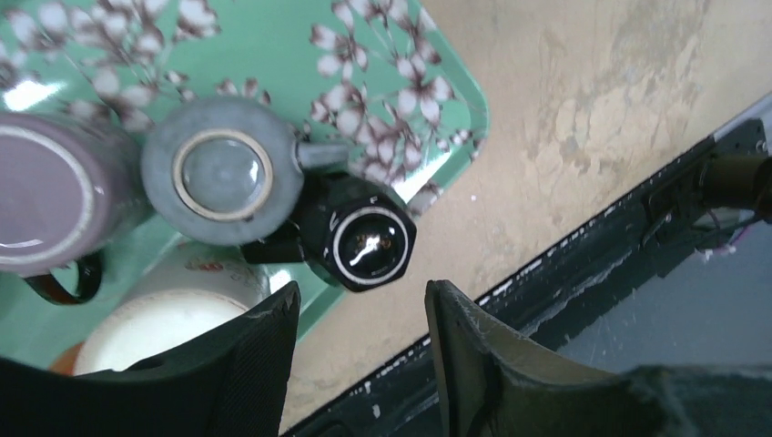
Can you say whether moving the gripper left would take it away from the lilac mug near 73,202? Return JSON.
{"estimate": false}
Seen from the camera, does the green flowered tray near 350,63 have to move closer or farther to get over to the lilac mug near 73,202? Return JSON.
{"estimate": "closer"}
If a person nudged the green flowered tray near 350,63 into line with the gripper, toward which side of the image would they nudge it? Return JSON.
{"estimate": "right"}
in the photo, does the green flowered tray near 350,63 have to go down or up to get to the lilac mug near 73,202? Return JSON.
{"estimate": "down"}
